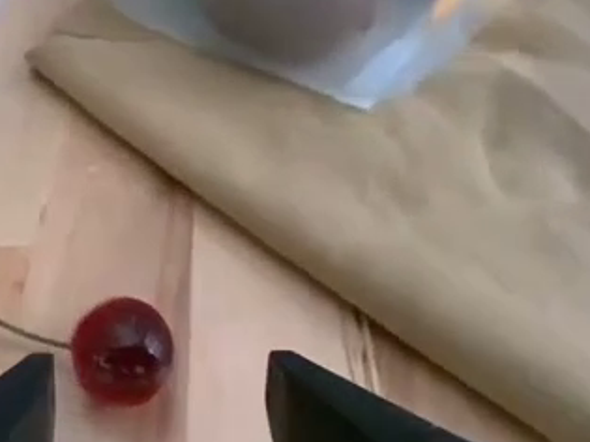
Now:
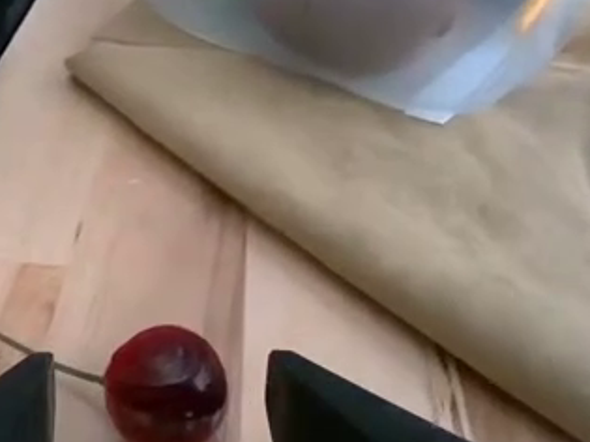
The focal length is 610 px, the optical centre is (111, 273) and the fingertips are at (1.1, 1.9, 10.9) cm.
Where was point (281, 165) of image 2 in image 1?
[224, 152]
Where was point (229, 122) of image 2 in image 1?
[179, 112]
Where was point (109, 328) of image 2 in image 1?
[72, 301]
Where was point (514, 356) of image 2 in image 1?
[416, 315]
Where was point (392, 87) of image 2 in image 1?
[324, 76]
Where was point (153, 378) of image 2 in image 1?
[111, 343]
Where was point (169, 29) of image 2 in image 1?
[122, 20]
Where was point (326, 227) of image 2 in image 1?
[263, 207]
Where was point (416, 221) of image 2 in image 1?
[341, 199]
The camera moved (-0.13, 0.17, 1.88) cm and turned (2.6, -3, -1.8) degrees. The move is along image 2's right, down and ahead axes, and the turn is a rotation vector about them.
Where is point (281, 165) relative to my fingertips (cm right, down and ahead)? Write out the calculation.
In image 1: (224, 152)
Lens distortion: small
Without the rotation = (224, 152) rotated by (-2.6, 3, 1.8) degrees = (260, 183)
Disparity in x = 260 - 281 = -21 px
Pixels from centre = 260 - 111 = 149 px
Depth = (focal length × move right - pixels from centre × move ahead) / disparity = (610 × (-0.13) - 149 × 1.88) / (-21) = (-79.3 - 280.12) / (-21) = -359.42 / (-21) = 17.1 cm
Right of the camera = (x - centre x) × depth / focal length = (281 - 111) × 17.1 / 610 = 4.8 cm
Down from the camera = (y - centre y) × depth / focal length = (165 - 273) × 17.1 / 610 = -3.0 cm
Offset = (right, down, depth) - fingertips = (4.8, -3.0, 17.1) - (1.1, 1.9, 10.9) = (3.7, -4.9, 6.2) cm
Between the fingers? no
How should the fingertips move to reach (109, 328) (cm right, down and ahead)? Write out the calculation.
In image 1: (72, 301)
Lens distortion: small
Without the rotation = (72, 301) rotated by (-2.6, 3, 1.8) degrees = (103, 328)
Disparity in x = 103 - 109 = -6 px, too small to triangulate
Depth ≈ 13.9 cm
Right of the camera = (x - centre x) × depth / focal length = (109 - 111) × 13.9 / 610 = 0.0 cm
Down from the camera = (y - centre y) × depth / focal length = (328 - 273) × 13.9 / 610 = 1.3 cm
Offset = (right, down, depth) - fingertips = (0.0, 1.3, 13.9) - (1.1, 1.9, 10.9) = (-1.1, -0.6, 3.0) cm
Between the fingers? no
